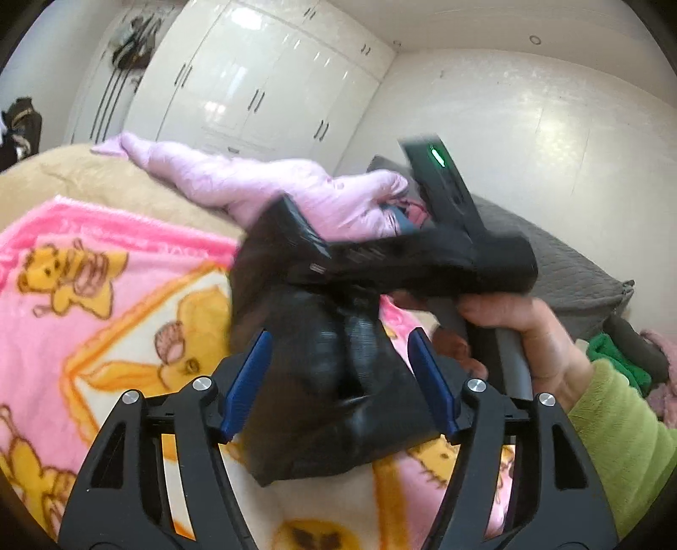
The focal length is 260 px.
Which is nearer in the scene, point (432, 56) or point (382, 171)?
point (382, 171)

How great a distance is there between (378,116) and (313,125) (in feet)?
2.326

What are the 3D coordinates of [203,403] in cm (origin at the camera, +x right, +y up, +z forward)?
(-4.2, -4.2, 6.6)

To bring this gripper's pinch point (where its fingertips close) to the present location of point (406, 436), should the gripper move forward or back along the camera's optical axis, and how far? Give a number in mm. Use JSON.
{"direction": "forward", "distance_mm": 100}

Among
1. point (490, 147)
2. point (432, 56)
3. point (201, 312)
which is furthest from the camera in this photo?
point (432, 56)

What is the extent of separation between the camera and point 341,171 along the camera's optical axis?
279.5cm

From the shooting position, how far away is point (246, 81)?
73.96 inches

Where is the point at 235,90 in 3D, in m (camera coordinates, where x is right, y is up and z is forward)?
(-0.959, 1.680, 1.883)

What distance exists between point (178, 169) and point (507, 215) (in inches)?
67.14

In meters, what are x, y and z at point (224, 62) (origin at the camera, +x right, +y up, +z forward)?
(-1.041, 1.905, 1.657)

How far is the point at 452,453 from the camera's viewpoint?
307 mm

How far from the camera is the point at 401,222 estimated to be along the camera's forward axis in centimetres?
115.1

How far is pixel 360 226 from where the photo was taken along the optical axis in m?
0.912

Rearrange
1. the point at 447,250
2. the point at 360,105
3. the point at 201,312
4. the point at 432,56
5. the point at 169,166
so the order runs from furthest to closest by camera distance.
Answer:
the point at 360,105 > the point at 432,56 > the point at 169,166 > the point at 201,312 > the point at 447,250

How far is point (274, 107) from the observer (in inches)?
85.25

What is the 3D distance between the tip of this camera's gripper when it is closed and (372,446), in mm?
157

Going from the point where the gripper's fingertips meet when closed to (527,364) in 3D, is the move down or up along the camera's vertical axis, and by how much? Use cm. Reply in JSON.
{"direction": "down", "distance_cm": 2.1}

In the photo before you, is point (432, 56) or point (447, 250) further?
point (432, 56)

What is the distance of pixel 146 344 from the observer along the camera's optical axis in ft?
0.865

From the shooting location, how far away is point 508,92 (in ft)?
4.418

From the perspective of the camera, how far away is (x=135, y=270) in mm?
351

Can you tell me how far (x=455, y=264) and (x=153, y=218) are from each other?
748 millimetres

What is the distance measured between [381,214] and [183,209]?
0.751m

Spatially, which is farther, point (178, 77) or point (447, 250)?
point (178, 77)

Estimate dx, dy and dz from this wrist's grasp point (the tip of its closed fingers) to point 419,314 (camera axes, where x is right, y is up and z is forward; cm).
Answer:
(28.3, -12.2, 73.5)

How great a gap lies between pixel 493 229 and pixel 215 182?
4.593 ft

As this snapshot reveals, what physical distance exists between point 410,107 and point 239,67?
1.697m
